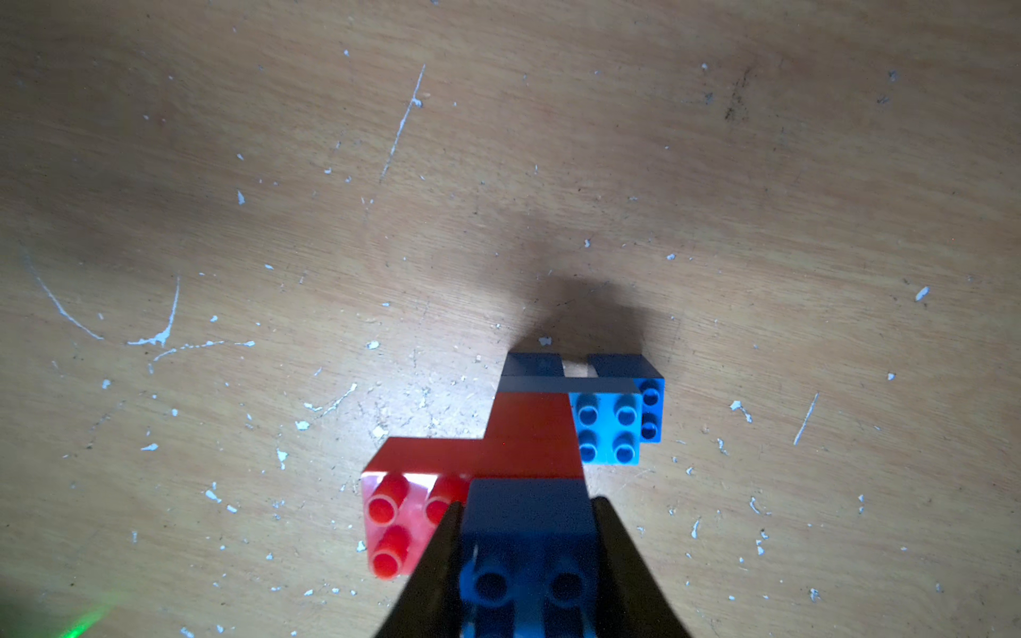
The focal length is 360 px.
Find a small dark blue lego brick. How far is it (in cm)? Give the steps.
Position in the image: (529, 535)
Edges: (462, 558), (597, 558)
Size in pixels = 597 - 462 = 135 px
Physical size ≈ 2.7 cm
Depth = focal length · physical size / size in pixels = 360 · 2.7 / 135 = 7.2 cm
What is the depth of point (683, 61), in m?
0.179
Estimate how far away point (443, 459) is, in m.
0.097
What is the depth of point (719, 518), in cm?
22.0
